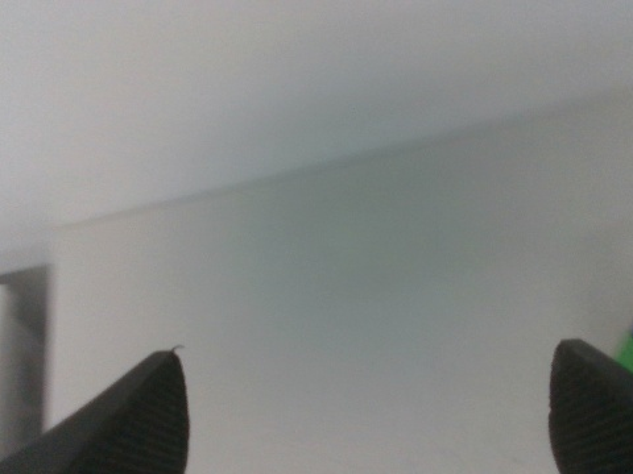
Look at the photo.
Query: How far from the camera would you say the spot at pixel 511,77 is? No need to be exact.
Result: 636 mm
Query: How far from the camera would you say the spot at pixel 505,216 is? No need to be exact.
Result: 613 mm
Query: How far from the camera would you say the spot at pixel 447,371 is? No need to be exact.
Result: 529 mm
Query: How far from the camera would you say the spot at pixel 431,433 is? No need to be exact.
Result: 502 mm
